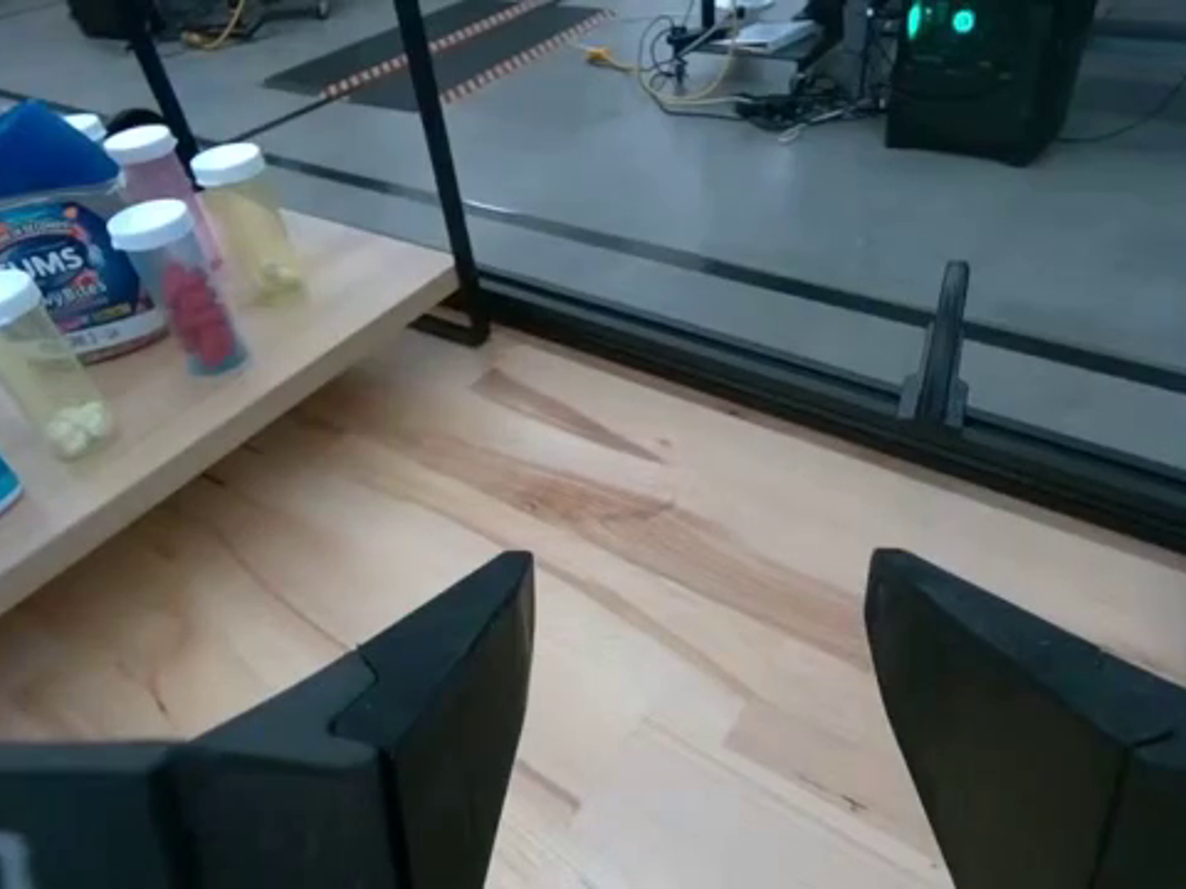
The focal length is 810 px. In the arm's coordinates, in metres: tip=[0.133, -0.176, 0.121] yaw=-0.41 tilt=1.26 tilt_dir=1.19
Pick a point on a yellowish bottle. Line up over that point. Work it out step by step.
Yellowish bottle: at (228, 169)
Spot straight below the gripper: below the image
Error right in the image ~ -0.176 m
Error up in the image ~ 0.239 m
Image right, in the arm's axes = (cos(yaw), sin(yaw)) = (cos(-0.41), sin(-0.41)) = (0.917, -0.399)
Image up, in the arm's axes = (-sin(yaw), cos(yaw)) = (0.399, 0.917)
Move = error right * image right + error up * image up = -0.176 * (0.917, -0.399) + 0.239 * (0.399, 0.917) = (-0.066, 0.289) m
Goal = tip + move = (0.133, -0.176) + (-0.066, 0.289) = (0.067, 0.113) m
Distance to move = sqrt((-0.066)**2 + 0.289**2) = 0.296 m
Lined up before the move (within 0.02 m)? 0.296 >= 0.02, so no
